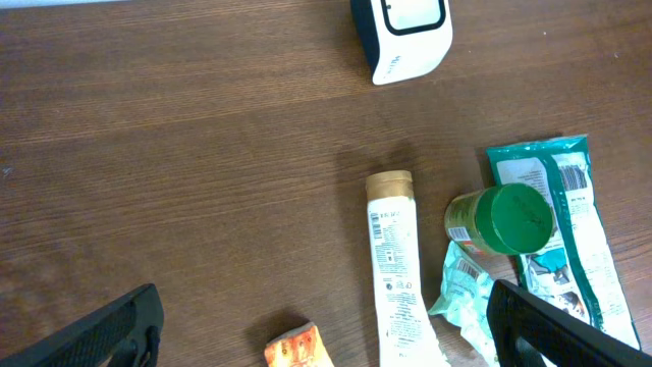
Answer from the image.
Operator: Assuming grippers parked at each side edge of the image and the closer one picks things up, will the left gripper pick up the green lid?
Robot: No
Operator: Suppose the picture is drawn on a screen starting at its top row. Which shows up first, the green lid or the white tube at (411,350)?
Robot: The green lid
Operator: If the white tube and the green lid were packed into a tray keeping their left-to-right order from the photo, which end would the white tube go in, right or left?
Robot: Left
Operator: If the photo were a map with north at the top, would the green lid be north of the white tube?
Robot: Yes
Operator: If horizontal pixel positions are counted from the image's left edge, is the white tube's value larger or smaller than the gripper's?
Robot: Larger
